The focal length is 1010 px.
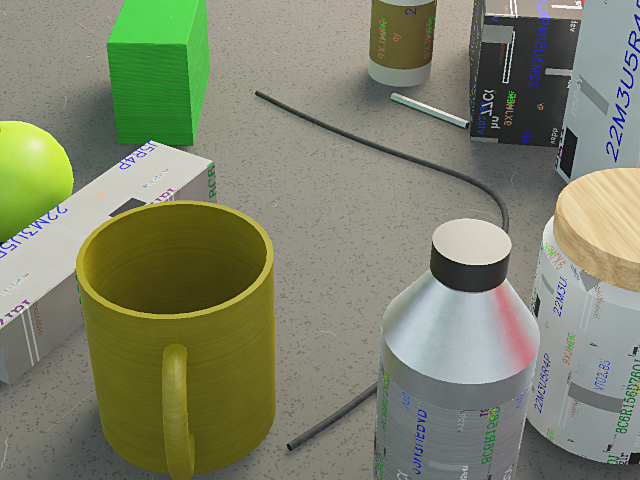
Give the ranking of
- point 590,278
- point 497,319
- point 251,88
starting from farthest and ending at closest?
point 251,88, point 590,278, point 497,319

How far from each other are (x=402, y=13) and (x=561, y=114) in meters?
0.15

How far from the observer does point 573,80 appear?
654 mm

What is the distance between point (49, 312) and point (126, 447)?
3.80 inches

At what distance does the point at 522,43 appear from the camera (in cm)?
67.9

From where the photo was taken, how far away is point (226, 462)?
47.8 cm

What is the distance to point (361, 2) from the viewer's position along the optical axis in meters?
0.93

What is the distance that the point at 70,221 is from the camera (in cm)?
57.4

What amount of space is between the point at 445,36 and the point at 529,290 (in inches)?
13.75

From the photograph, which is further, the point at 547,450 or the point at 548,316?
the point at 547,450

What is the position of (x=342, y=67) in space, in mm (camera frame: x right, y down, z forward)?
(18, -141, 821)

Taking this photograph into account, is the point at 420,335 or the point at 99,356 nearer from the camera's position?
the point at 420,335

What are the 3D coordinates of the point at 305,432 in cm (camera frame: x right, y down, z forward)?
(-0.7, 9.4, 49.3)

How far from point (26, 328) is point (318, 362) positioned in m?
0.15

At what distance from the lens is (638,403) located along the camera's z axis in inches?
17.80

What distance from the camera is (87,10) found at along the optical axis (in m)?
0.91

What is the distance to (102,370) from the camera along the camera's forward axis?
45.5 centimetres
